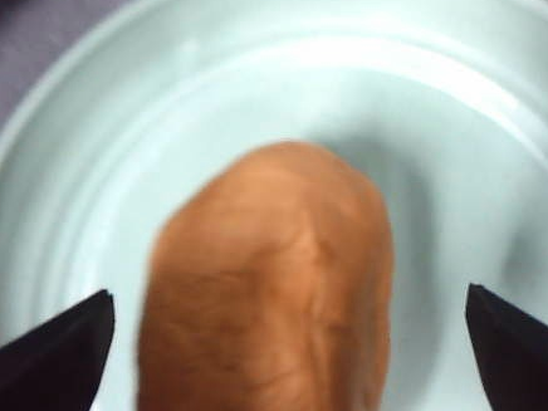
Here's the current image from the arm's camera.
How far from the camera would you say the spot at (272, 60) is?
Roughly 16.4 cm from the viewpoint.
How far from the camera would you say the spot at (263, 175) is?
Roughly 11.1 cm from the viewpoint.
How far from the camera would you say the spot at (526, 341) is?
Roughly 10.1 cm from the viewpoint.
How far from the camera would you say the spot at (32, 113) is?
Roughly 16.3 cm from the viewpoint.
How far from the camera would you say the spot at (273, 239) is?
Roughly 10.5 cm from the viewpoint.
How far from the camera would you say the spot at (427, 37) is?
Roughly 14.9 cm from the viewpoint.
